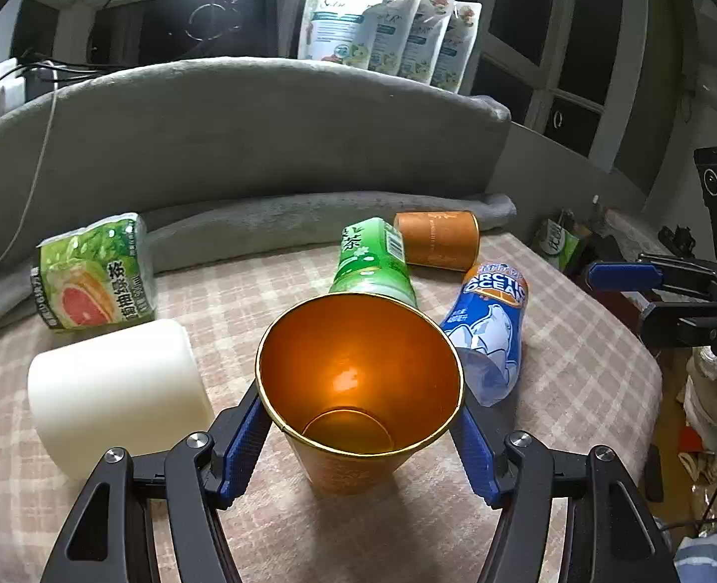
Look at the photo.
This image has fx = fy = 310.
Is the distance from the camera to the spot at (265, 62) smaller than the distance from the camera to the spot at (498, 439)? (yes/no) No
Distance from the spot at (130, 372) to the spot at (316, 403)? Somewhere around 9 cm.
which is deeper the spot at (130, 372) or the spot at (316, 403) The spot at (316, 403) is further.
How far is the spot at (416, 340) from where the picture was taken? I'd estimate 13 cm.
